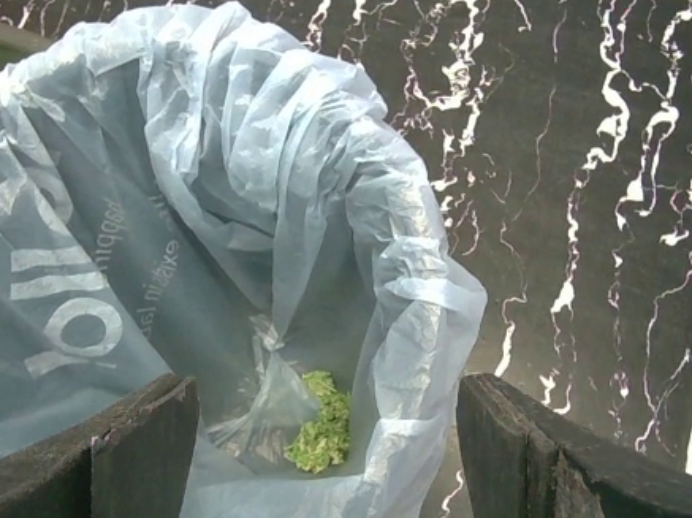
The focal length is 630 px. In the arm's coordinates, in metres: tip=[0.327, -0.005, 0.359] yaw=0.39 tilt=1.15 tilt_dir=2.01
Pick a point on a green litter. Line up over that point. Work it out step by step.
Green litter: at (319, 449)
Spot straight below the gripper: (372, 446)
Error right in the picture: about -0.038 m
Error up in the picture: about -0.001 m
Picture right, in the arm's axes = (cos(yaw), sin(yaw)) = (cos(0.39), sin(0.39)) = (0.925, 0.380)
Picture up, in the arm's axes = (-sin(yaw), cos(yaw)) = (-0.380, 0.925)
Move = error right * picture right + error up * picture up = -0.038 * (0.925, 0.380) + (-0.001) * (-0.380, 0.925) = (-0.035, -0.015) m
Goal = tip + move = (0.327, -0.005) + (-0.035, -0.015) = (0.292, -0.020) m
Length of the move = sqrt((-0.035)^2 + (-0.015)^2) = 0.038 m
Already lined up (within 0.02 m)? 0.038 >= 0.02, so no
